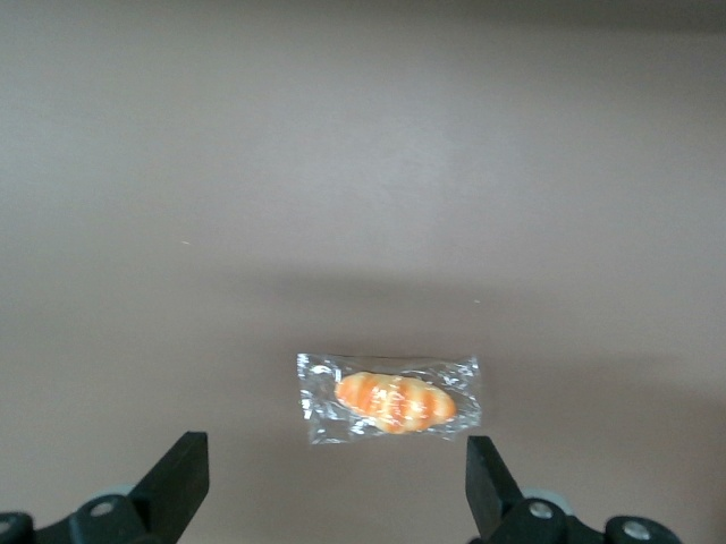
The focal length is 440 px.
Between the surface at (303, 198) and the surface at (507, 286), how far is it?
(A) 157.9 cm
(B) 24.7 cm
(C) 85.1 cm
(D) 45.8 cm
B
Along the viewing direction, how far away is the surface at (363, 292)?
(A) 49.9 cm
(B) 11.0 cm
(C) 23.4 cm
A
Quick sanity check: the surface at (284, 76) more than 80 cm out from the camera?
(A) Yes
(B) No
B
